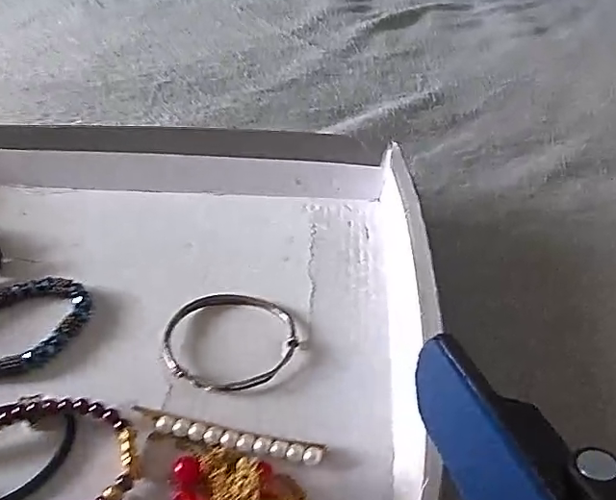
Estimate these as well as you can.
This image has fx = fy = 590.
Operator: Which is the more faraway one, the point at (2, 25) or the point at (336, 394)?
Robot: The point at (2, 25) is further away.
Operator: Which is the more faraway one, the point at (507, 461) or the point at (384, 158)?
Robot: The point at (384, 158) is further away.
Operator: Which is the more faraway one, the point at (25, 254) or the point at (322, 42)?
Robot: The point at (322, 42) is further away.
